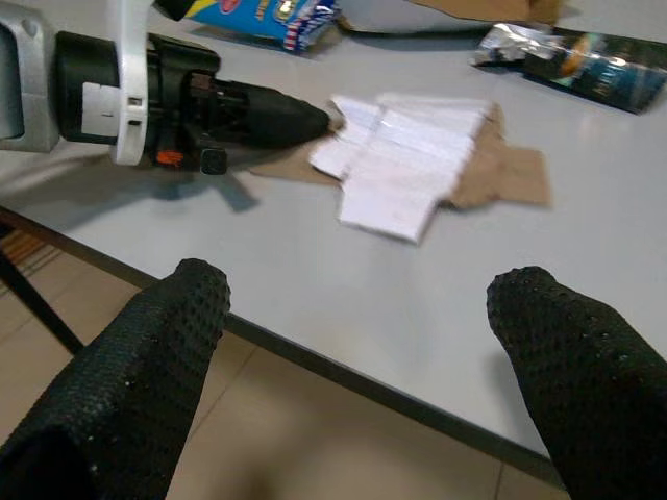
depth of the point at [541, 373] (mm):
80
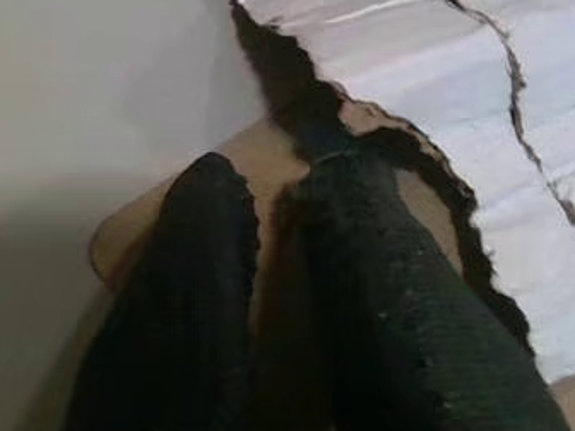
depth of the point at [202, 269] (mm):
75
